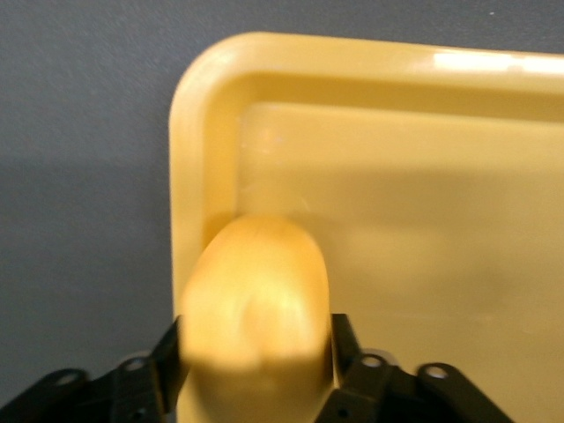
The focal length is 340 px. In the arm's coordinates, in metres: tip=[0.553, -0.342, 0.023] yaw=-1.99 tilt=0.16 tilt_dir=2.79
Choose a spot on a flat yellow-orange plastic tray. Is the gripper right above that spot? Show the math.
Flat yellow-orange plastic tray: pixel (414, 79)
Spot straight below the gripper: (265, 311)
Offset right in the picture: about 0.064 m
Offset up in the picture: about 0.118 m
Picture right, in the arm's axes = (cos(yaw), sin(yaw)) = (cos(-1.99), sin(-1.99)) = (-0.407, -0.913)
Picture up, in the arm's axes = (-sin(yaw), cos(yaw)) = (0.913, -0.407)
Move = offset right * picture right + offset up * picture up = 0.064 * (-0.407, -0.913) + 0.118 * (0.913, -0.407) = (0.082, -0.106) m
New position = tip + move = (0.553, -0.342) + (0.082, -0.106) = (0.635, -0.448) m
Distance to move = sqrt(0.082^2 + (-0.106)^2) = 0.134 m
Lined up (within 0.02 m)? 0.134 >= 0.02, so no
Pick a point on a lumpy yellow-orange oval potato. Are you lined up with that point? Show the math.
Lumpy yellow-orange oval potato: pixel (256, 304)
Spot straight below the gripper: (265, 311)
Offset right in the picture: about 0.001 m
Offset up in the picture: about 0.042 m
Picture right, in the arm's axes = (cos(yaw), sin(yaw)) = (cos(-1.99), sin(-1.99)) = (-0.407, -0.913)
Picture up, in the arm's axes = (-sin(yaw), cos(yaw)) = (0.913, -0.407)
Move = offset right * picture right + offset up * picture up = 0.001 * (-0.407, -0.913) + 0.042 * (0.913, -0.407) = (0.038, -0.018) m
New position = tip + move = (0.553, -0.342) + (0.038, -0.018) = (0.591, -0.360) m
Distance to move = sqrt(0.038^2 + (-0.018)^2) = 0.042 m
Lined up (within 0.02 m)? 0.042 >= 0.02, so no
